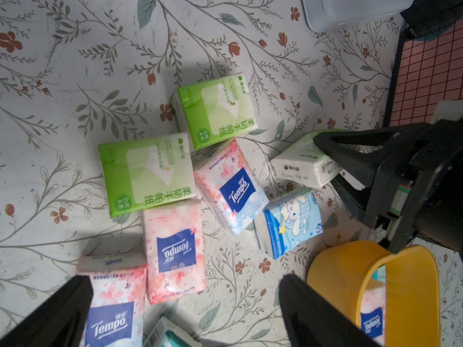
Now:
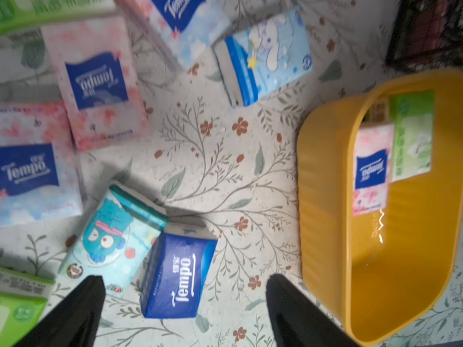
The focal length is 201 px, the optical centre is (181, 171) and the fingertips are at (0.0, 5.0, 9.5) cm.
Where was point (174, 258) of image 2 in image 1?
out of view
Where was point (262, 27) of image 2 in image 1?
[290, 205]
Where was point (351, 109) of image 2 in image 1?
[356, 276]
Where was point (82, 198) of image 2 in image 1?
[142, 343]
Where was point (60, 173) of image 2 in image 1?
[134, 326]
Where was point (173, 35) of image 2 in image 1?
[232, 214]
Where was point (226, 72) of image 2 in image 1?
[259, 227]
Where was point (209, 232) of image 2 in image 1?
out of view
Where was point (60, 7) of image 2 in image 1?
[162, 200]
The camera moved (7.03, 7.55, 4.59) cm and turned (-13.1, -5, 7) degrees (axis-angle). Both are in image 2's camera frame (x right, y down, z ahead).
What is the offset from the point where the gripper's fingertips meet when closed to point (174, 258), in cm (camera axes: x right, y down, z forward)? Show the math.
Same point in image 1: out of view, so can't triangulate
Depth by eye ≈ 16.3 cm
Right of the camera ≈ -0.6 cm
Down from the camera ≈ 6.6 cm
From the fingertips = (right, down, depth) - fingertips = (-0.6, 6.6, 16.3) - (0.0, 5.0, 9.5) = (-0.6, 1.6, 6.8) cm
Between the fingers? no
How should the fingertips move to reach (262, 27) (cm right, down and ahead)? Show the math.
Same point in image 1: (290, 205)
Lens distortion: small, but non-square pixels can throw off triangulation
Depth by eye ≈ 15.7 cm
Right of the camera ≈ 6.3 cm
Down from the camera ≈ -10.6 cm
From the fingertips = (right, down, depth) - fingertips = (6.3, -10.6, 15.7) - (0.0, 5.0, 9.5) = (6.3, -15.6, 6.2) cm
Between the fingers? no
